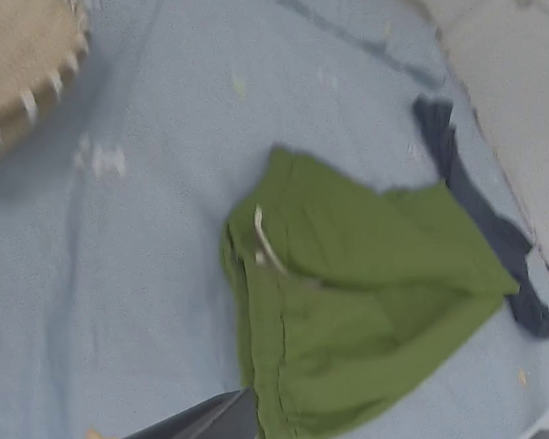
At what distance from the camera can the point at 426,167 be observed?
0.66m

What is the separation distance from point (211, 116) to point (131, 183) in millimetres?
140

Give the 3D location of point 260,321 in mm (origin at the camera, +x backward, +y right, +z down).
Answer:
(-271, -13, 78)

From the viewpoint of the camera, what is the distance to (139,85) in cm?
39.3

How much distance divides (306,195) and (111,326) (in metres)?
0.23

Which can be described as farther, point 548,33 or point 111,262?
point 548,33

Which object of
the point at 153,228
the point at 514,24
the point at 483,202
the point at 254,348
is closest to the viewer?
the point at 254,348

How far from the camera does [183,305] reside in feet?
1.00

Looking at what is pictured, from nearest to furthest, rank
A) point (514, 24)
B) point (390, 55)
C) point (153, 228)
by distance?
1. point (153, 228)
2. point (390, 55)
3. point (514, 24)

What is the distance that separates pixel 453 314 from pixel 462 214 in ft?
0.74

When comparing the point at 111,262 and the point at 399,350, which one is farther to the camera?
the point at 399,350

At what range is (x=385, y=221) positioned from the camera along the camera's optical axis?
0.42 metres

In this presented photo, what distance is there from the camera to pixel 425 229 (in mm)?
513

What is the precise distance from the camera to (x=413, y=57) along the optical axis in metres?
0.85

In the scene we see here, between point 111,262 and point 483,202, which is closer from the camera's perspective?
point 111,262

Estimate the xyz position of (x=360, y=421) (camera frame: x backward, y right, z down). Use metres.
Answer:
(-0.294, 0.068, 0.191)

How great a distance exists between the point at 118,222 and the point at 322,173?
0.747ft

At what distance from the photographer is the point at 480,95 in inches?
43.75

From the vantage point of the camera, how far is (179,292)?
310 millimetres

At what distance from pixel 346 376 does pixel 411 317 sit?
16.2 centimetres

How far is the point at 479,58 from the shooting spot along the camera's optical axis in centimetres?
114.0

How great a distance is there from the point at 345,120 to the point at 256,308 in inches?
16.13

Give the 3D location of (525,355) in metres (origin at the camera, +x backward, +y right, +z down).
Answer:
(-0.511, 0.453, 0.271)
